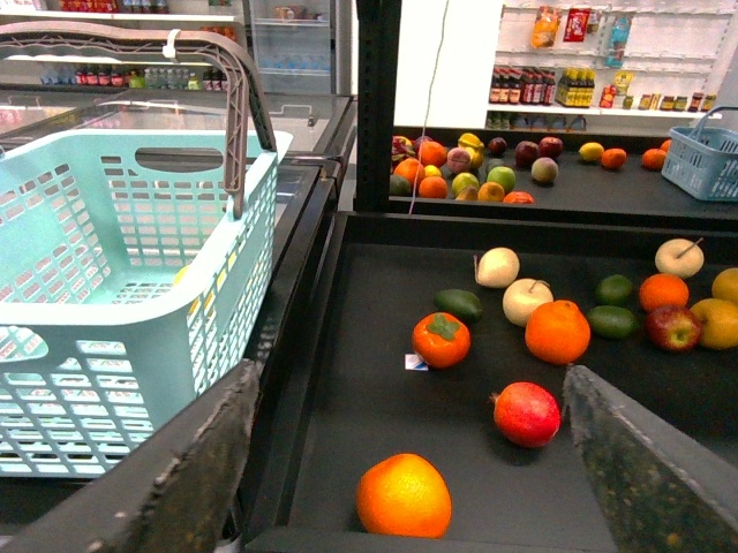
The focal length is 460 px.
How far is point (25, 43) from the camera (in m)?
0.321
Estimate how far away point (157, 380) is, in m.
0.267
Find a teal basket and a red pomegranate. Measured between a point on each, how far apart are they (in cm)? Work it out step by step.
Teal basket: at (114, 289), depth ≈ 57.0 cm
Red pomegranate: at (527, 415), depth ≈ 54.8 cm
Difference in the image plane ≈ 52.9 cm
Depth difference = 57.0 - 54.8 = 2.2 cm
Distance = sqrt(difference in the image plane^2 + depth difference^2) = sqrt(52.9^2 + 2.2^2) = 52.9 cm
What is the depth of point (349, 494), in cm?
51.5
